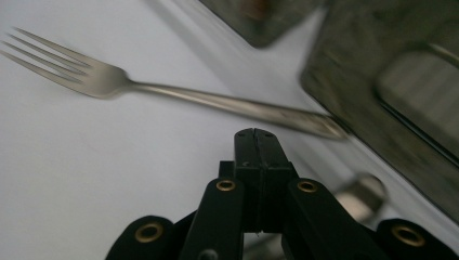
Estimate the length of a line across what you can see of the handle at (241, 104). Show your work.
Physical size: about 10.6 cm
Opposite edges: (162, 85), (345, 131)
Apparent size = sqrt((345 - 162)^2 + (131 - 85)^2) = 189 px
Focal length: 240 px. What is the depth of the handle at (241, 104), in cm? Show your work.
Distance from the camera = focal length * physical size / apparent size = 240 * 10.6 / 189 = 13.5 cm
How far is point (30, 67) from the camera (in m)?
0.154
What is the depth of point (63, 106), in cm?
14.1
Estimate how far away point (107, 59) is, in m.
0.152
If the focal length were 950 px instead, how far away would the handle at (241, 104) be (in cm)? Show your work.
Distance from the camera = focal length * physical size / apparent size = 950 * 10.6 / 189 = 53.3 cm
